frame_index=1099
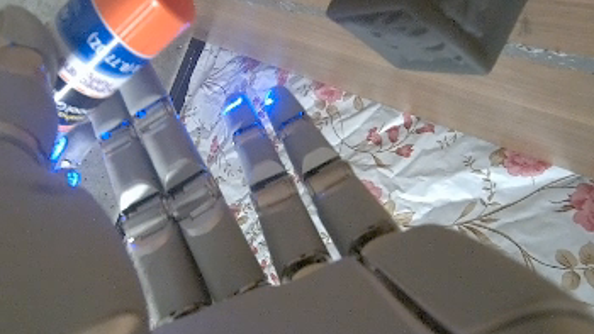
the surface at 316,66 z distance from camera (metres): 0.568
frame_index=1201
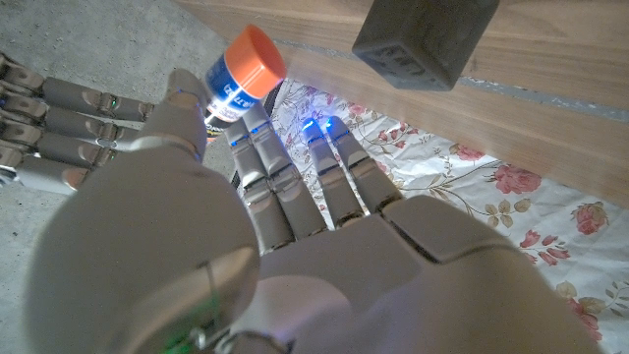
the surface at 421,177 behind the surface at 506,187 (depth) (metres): 0.094
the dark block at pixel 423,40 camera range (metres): 0.125
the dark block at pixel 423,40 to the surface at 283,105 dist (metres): 0.728
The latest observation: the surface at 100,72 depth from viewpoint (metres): 0.572
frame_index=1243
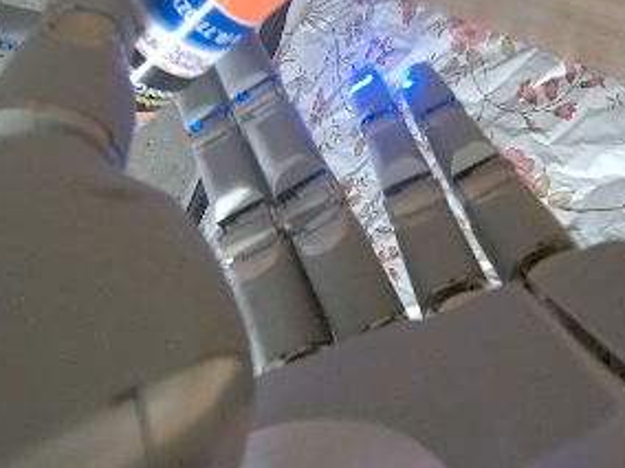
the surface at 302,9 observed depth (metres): 0.814
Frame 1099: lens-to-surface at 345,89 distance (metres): 0.608
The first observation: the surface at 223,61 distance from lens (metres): 0.812
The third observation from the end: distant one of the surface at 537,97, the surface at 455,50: surface at 537,97
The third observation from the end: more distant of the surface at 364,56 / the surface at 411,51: surface at 364,56
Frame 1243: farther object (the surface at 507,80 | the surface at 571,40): surface at 507,80
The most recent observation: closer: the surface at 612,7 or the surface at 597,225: surface at 612,7
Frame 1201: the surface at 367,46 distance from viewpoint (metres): 0.149
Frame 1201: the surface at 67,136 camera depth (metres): 0.163
